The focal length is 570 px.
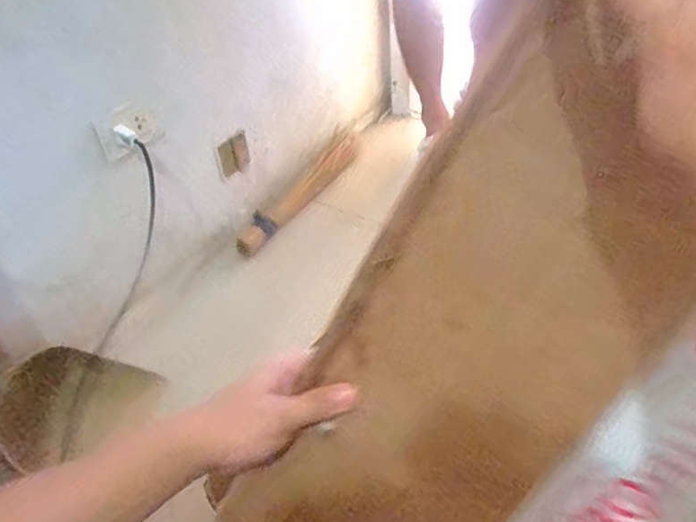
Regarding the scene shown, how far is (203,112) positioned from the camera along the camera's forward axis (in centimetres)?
107.9

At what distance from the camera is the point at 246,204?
1231mm

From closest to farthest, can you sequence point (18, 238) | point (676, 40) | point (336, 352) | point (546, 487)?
point (676, 40) < point (546, 487) < point (336, 352) < point (18, 238)

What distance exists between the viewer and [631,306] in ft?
1.074

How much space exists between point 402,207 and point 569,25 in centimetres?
13.7

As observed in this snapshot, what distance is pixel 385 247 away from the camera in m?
0.380

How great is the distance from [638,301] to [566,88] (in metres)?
0.126

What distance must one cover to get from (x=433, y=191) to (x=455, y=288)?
6.7 cm

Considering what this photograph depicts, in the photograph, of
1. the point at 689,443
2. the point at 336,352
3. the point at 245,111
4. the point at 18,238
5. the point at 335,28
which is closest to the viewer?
the point at 689,443

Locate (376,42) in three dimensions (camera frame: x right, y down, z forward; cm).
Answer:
(7.3, -56.5, 145.7)

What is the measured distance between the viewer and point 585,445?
35.1 centimetres

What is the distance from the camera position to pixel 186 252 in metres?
1.123

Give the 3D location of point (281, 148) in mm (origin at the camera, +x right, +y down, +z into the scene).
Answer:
(-148, -252, 1251)

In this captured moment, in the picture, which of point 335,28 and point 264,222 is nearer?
point 264,222

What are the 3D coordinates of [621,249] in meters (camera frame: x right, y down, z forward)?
(0.153, -0.006, 0.321)

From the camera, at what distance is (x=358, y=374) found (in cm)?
41.7

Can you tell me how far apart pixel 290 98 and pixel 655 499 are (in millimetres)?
1153

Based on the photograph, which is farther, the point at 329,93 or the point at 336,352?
the point at 329,93

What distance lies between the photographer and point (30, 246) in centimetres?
98.8

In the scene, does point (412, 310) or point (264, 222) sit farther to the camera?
point (264, 222)

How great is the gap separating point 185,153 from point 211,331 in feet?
1.203

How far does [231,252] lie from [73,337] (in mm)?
343

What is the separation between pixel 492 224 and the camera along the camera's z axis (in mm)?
347
